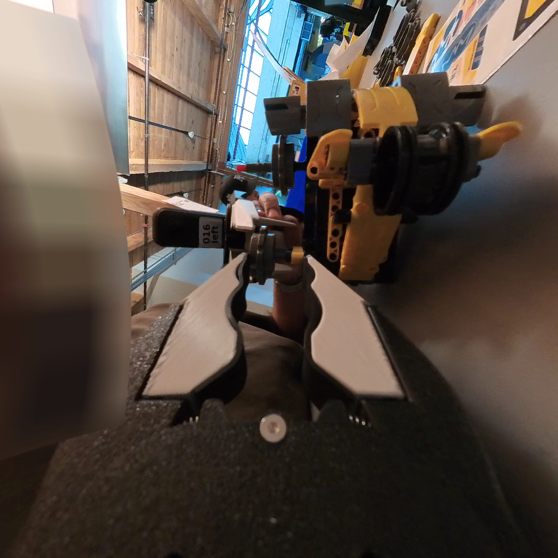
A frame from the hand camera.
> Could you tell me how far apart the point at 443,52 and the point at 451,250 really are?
My estimate is 20.2 cm.
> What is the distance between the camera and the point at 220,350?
7.5 cm.
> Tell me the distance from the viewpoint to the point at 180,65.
Somewhere near 400.0 cm.
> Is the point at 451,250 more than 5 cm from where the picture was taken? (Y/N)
Y
